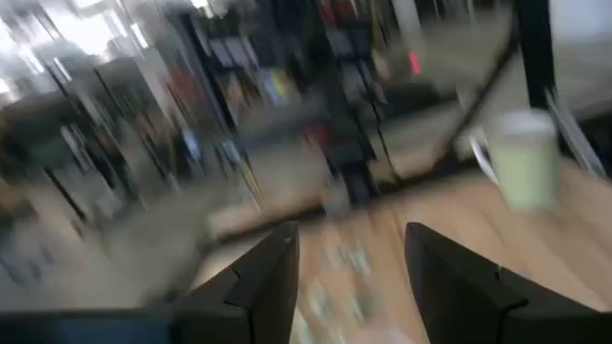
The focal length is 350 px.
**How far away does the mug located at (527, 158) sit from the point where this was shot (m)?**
0.512 metres

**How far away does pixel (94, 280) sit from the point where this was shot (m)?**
2.568 metres

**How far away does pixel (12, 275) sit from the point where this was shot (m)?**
3.196 metres

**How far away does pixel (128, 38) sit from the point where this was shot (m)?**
3.250 metres

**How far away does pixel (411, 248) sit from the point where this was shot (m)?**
0.097 metres

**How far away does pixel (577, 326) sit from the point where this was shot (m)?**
0.042 metres

